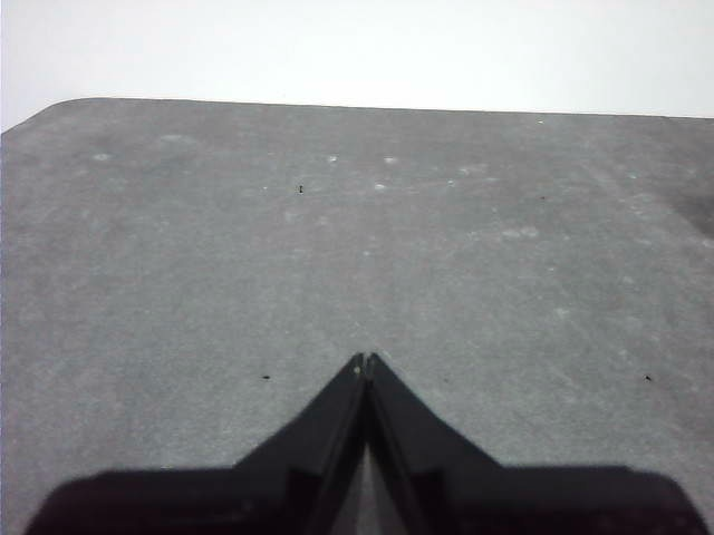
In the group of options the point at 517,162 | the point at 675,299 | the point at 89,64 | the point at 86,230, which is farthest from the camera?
the point at 89,64

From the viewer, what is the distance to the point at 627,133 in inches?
25.53

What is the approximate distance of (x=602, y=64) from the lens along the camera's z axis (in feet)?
2.216

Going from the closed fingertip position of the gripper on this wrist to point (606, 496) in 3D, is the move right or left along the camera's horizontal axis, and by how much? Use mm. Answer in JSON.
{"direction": "right", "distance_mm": 26}

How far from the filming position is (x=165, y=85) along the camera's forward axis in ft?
2.201

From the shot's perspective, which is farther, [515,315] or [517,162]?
[517,162]

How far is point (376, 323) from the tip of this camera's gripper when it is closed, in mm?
183

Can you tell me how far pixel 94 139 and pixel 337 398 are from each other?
0.552 m

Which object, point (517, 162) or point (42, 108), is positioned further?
point (42, 108)

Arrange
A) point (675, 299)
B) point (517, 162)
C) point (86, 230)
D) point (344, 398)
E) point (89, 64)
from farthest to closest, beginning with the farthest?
point (89, 64) > point (517, 162) > point (86, 230) > point (675, 299) > point (344, 398)

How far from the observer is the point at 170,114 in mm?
631

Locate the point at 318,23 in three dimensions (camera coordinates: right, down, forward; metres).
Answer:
(-0.059, -0.306, 0.637)

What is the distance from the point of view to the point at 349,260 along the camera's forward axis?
37.6 centimetres

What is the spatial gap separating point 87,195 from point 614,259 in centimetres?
43.7

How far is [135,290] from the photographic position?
13.02 inches

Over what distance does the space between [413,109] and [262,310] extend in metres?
0.465

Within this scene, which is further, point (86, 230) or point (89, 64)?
point (89, 64)

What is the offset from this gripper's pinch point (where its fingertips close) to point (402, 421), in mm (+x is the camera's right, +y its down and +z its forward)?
(7, 2, -39)

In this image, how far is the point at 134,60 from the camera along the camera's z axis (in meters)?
0.653

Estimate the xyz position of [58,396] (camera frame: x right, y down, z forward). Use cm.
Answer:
(-15.5, 6.5, 25.7)

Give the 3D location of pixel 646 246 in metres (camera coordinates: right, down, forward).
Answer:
(0.228, -0.017, 0.414)

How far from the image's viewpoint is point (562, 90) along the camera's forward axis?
693 millimetres

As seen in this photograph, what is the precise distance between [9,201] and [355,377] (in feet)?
1.421

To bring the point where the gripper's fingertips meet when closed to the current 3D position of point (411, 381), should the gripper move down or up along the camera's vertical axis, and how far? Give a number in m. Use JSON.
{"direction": "down", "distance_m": 0.035}

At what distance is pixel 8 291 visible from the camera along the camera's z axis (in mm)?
324

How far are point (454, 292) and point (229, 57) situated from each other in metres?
0.483

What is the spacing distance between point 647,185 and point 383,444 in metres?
0.519
